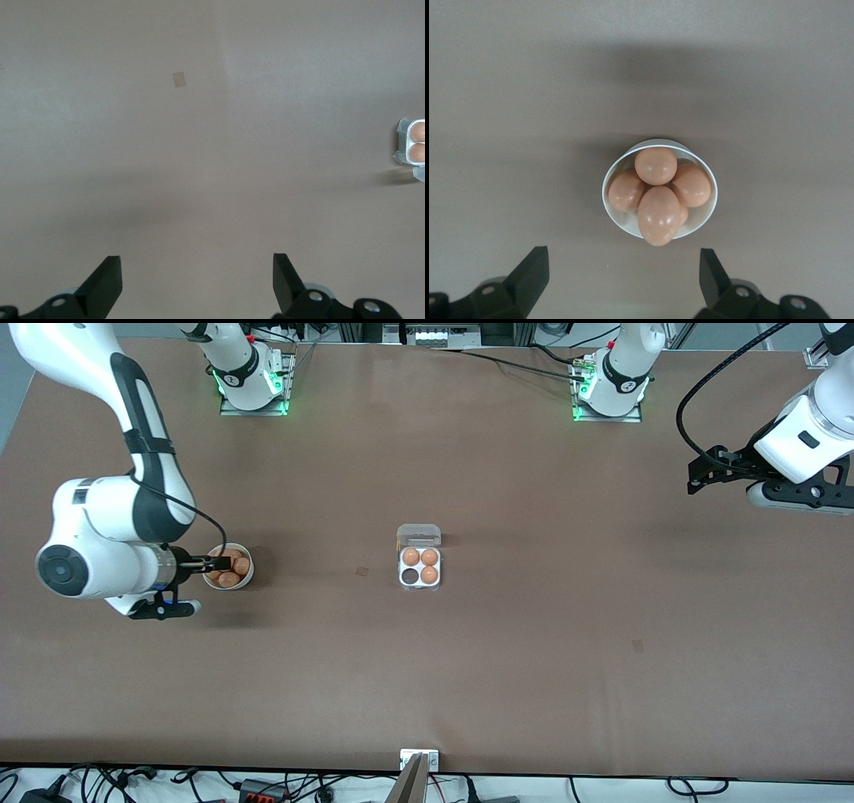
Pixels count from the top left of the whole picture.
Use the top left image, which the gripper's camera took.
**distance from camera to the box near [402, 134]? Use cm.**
56.4

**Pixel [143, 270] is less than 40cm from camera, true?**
no

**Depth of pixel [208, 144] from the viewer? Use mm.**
573

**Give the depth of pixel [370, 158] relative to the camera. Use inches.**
23.0

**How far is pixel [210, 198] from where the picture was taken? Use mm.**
592

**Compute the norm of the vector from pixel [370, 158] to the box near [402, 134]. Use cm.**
8.2

